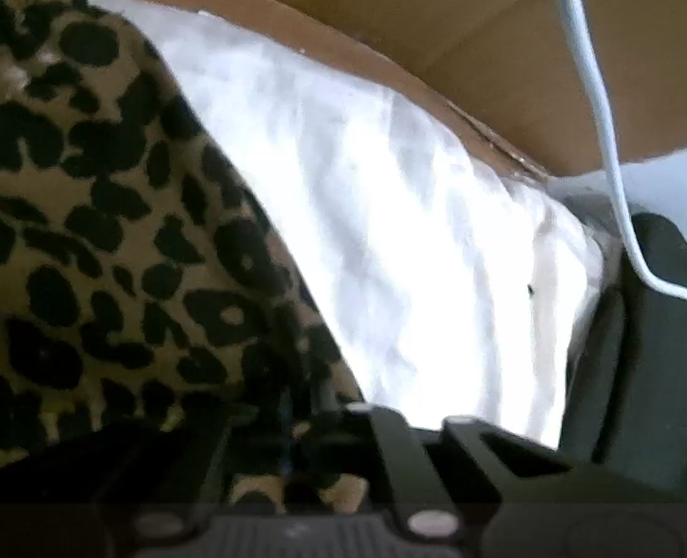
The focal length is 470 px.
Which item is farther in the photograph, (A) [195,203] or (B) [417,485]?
(A) [195,203]

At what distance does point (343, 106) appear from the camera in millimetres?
199

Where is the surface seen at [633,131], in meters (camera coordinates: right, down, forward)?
(0.187, -0.091, 0.245)

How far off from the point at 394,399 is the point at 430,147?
0.381 feet

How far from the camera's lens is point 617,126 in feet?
0.806

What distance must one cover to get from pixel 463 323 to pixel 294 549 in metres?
0.178

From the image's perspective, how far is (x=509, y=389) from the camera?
230mm

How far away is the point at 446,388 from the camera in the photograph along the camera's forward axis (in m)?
0.210

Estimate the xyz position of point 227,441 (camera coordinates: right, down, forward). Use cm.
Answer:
(-2.4, 3.4, 9.1)

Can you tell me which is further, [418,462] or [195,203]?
[195,203]

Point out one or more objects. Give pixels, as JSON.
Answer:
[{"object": "leopard-print garment", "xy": [6, 224]}]

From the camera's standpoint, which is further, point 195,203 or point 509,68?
point 509,68

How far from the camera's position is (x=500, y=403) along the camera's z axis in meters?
0.225

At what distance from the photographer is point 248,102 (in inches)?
7.19

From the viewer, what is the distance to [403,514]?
2.47 inches

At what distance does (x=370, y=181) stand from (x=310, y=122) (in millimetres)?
37

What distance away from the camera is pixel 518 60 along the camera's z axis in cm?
22.2

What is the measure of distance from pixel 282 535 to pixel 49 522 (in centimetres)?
3.5
